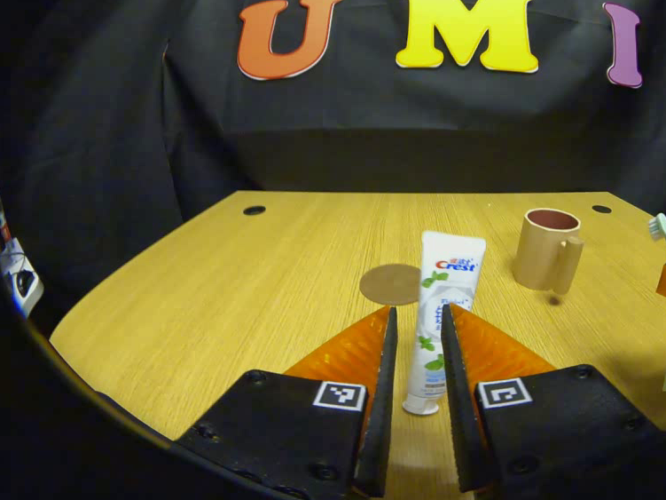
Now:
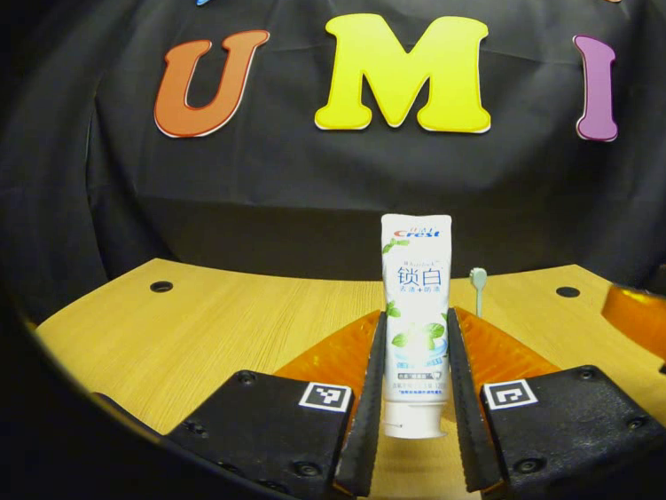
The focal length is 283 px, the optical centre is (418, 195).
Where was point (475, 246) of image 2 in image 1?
[527, 162]
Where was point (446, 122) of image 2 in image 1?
[503, 63]
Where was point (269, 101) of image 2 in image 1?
[355, 45]
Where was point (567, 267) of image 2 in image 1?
[601, 193]
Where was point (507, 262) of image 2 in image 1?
[553, 179]
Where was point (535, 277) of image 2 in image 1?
[575, 197]
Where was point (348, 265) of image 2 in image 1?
[423, 178]
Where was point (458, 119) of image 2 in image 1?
[513, 61]
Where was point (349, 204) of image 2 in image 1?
[427, 124]
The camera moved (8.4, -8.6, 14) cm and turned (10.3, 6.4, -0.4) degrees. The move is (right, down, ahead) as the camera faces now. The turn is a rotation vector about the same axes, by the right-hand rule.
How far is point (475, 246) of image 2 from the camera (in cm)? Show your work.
Match in image 1: (527, 162)
Lens distortion: too large to triangulate
Estimated depth ≈ 61.0 cm
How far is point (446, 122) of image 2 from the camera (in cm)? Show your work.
Match in image 1: (503, 63)
Lens distortion: too large to triangulate
Estimated depth ≈ 55.5 cm
